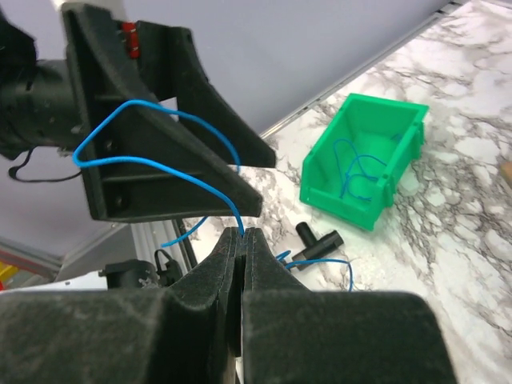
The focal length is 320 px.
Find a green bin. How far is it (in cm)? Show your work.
Pixel: (378, 130)
Edge pixels: (330, 212), (395, 100)
Size in the image = sqrt((395 - 330)^2 + (212 - 100)^2) = 129 px
Real size: about 18.5 cm
Depth = focal length * real size / size in the image = 320 * 18.5 / 129 = 45.9 cm
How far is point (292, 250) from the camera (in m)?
0.48
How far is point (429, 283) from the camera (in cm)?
38.1
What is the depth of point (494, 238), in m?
0.38
